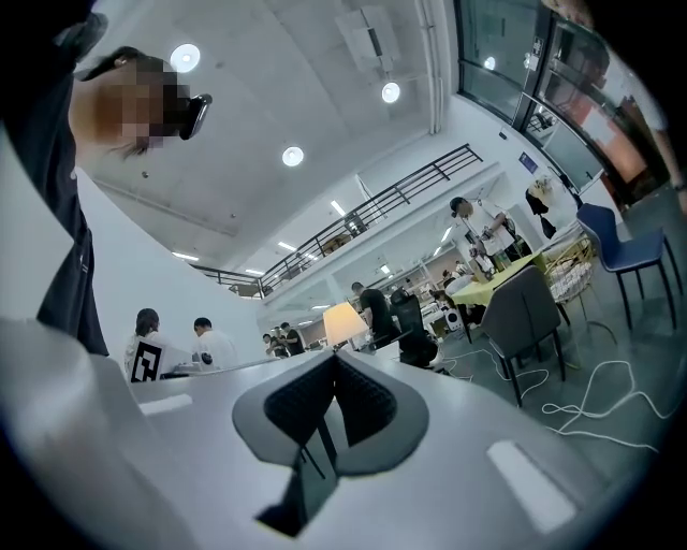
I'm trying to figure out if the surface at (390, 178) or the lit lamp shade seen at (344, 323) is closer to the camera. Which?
The lit lamp shade seen at (344, 323), it seems.
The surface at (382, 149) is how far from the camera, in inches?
Looks like 163.7 inches.
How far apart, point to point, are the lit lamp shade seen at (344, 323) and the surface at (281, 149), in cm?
Just about 511.4 centimeters.
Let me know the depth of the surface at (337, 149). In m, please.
Close to 4.451 meters.
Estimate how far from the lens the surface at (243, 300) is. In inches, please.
Its depth is about 100.0 inches.
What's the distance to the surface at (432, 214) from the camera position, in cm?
Roughly 335.2 centimeters.
